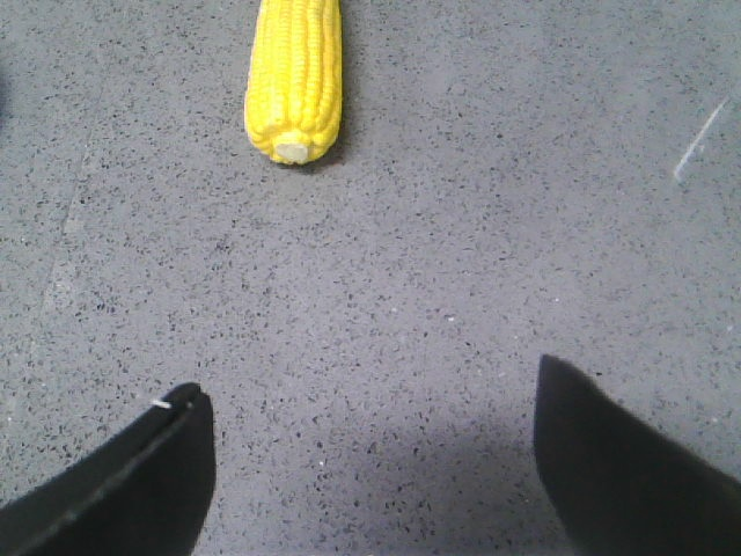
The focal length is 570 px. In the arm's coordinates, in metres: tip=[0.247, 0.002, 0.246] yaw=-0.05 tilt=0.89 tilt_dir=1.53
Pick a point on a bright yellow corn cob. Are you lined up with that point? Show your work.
Bright yellow corn cob: at (294, 86)
Spot straight below the gripper: (387, 515)
Error right in the picture ≈ -0.042 m
Error up in the picture ≈ 0.197 m
Picture right, in the arm's axes = (cos(yaw), sin(yaw)) = (cos(-0.05), sin(-0.05)) = (0.999, -0.050)
Picture up, in the arm's axes = (-sin(yaw), cos(yaw)) = (0.050, 0.999)
Move = error right · picture right + error up · picture up = -0.042 · (0.999, -0.050) + 0.197 · (0.050, 0.999) = (-0.032, 0.199) m
New position = tip + move = (0.247, 0.002) + (-0.032, 0.199) = (0.215, 0.201) m
Distance to move = √((-0.032)² + 0.199²) = 0.202 m
Lined up (within 0.02 m)? 0.202 ≥ 0.02, so no
